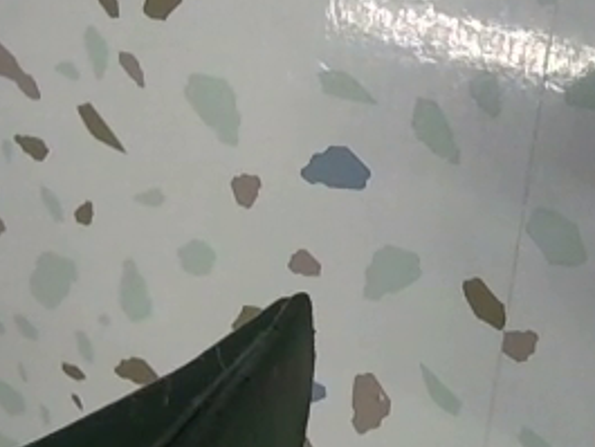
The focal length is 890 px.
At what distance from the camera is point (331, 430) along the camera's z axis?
0.252 m

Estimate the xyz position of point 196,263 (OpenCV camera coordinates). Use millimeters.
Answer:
(-27, 11, 258)

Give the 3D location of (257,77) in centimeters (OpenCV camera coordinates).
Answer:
(-0.9, -3.5, 21.9)

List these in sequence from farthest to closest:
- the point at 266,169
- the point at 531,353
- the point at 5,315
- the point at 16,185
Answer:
the point at 5,315, the point at 16,185, the point at 266,169, the point at 531,353

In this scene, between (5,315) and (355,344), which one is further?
(5,315)

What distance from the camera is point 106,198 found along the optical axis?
0.884 feet

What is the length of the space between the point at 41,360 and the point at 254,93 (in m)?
0.148

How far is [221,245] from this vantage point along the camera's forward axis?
249 millimetres

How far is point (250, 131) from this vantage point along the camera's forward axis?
0.745 ft

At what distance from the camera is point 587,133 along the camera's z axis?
0.568 ft

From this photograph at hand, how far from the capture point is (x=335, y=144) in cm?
21.3

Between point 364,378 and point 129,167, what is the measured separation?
0.289 feet

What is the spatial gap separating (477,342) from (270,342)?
102 millimetres

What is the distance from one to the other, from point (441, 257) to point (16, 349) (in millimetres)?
181

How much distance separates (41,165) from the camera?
281mm

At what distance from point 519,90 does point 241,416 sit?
10.3 centimetres

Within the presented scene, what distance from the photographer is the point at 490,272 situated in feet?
0.656

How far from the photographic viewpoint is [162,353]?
283mm

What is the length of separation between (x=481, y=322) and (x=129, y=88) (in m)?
0.113

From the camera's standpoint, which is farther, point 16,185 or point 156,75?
point 16,185

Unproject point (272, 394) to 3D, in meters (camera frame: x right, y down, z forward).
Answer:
(-0.003, 0.023, 0.121)

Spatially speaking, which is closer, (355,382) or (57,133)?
(355,382)

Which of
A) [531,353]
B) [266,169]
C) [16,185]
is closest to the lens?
[531,353]
